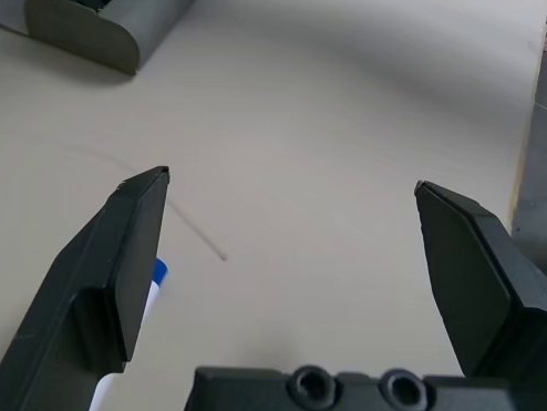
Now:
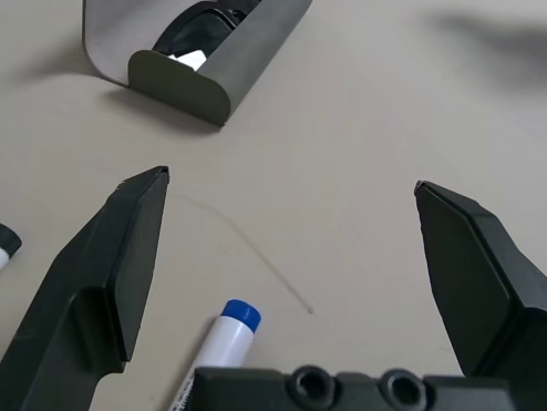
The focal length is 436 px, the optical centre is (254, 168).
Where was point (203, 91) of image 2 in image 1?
[110, 38]
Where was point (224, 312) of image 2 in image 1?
hidden
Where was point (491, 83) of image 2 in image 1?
[419, 28]
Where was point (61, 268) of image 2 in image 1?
on the gripper
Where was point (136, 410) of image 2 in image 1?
hidden
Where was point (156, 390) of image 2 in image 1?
hidden
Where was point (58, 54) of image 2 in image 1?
out of view
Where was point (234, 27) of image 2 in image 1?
out of view
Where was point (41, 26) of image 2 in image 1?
out of view
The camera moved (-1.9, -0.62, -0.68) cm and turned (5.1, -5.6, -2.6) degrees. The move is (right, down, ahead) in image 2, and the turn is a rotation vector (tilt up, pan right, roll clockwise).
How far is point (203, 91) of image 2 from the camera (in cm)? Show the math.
In image 1: (110, 38)
Lens distortion: small
Corrected for the turn = (110, 38) rotated by (-5.1, 5.6, 2.6) degrees = (163, 77)
Parallax in x = 163 - 203 = -40 px
Pixels from centre = 163 - 254 = -91 px
Depth = (focal length * move right - pixels from centre * move ahead) / parallax = (436 * (-1.9) - (-91) * (-0.68)) / (-40) = (-828.4 - 61.88) / (-40) = -890.28 / (-40) = 22.3 cm
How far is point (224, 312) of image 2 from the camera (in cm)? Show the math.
In image 1: hidden, so can't triangulate
Depth ~ 15.8 cm
